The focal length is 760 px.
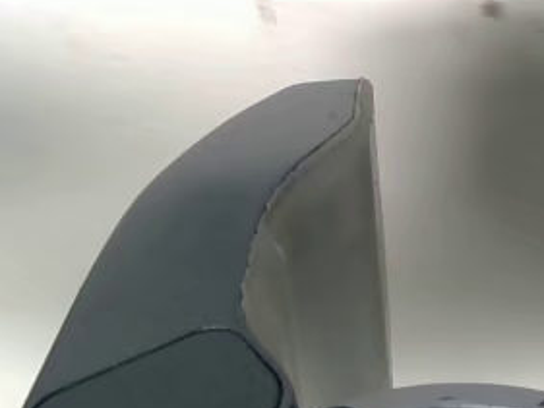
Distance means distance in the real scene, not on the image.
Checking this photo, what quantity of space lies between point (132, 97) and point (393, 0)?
9.3 cm

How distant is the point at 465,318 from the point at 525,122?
3.62 inches

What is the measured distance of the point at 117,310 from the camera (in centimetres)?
8.2

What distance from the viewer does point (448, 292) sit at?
0.282m

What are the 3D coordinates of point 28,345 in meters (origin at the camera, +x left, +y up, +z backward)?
(0.105, -0.061, -0.349)

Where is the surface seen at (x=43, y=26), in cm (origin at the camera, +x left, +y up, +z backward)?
(7.0, 5.6, -24.2)

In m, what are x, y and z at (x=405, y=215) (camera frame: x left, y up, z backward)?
(-0.047, -0.004, -0.262)

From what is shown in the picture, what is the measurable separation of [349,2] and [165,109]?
0.073 meters

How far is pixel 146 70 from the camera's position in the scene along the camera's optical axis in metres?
0.245

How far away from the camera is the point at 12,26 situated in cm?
24.4

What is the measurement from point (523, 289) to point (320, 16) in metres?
0.129

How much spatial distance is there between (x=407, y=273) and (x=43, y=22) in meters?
0.151

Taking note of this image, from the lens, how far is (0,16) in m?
0.242

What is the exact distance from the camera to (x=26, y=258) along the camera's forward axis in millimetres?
313

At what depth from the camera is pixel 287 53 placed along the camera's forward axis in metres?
0.230

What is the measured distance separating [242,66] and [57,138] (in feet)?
0.248

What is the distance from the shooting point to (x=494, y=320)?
28.7 centimetres

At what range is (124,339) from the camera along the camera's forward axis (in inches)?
3.11
